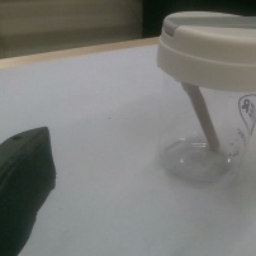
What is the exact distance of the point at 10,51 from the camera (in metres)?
1.46

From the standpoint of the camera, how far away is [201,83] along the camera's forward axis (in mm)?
154

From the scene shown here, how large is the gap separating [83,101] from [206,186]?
173 mm

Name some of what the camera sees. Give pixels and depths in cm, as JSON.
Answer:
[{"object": "cup", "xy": [215, 109], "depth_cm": 16.5}]

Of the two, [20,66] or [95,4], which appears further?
[95,4]

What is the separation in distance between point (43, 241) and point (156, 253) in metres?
0.07

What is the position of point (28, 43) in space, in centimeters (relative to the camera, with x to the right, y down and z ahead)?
(-52.4, -44.8, 149.4)

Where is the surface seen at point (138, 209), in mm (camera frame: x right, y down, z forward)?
(8, 56, 192)

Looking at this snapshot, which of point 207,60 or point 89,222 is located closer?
point 207,60

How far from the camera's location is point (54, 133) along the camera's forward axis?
26.6 centimetres

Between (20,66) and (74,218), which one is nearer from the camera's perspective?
(74,218)

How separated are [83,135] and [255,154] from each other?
0.532ft

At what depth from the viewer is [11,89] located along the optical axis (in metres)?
0.34

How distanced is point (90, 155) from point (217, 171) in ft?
0.35

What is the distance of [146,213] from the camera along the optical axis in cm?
18.9

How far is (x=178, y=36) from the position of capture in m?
0.15

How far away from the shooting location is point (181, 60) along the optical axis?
0.512ft

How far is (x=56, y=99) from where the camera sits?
12.70 inches
